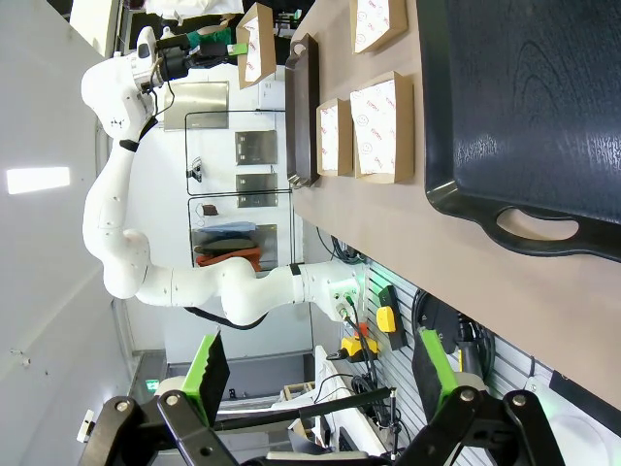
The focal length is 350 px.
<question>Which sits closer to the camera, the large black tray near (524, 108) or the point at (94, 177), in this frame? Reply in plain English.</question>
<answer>It's the large black tray near (524, 108).</answer>
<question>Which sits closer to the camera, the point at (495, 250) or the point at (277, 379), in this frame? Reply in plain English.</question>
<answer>It's the point at (495, 250).</answer>
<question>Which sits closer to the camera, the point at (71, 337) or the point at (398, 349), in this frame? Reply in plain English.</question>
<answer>It's the point at (398, 349).</answer>
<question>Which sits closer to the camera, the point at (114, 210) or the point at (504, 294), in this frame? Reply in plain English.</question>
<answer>It's the point at (504, 294).</answer>
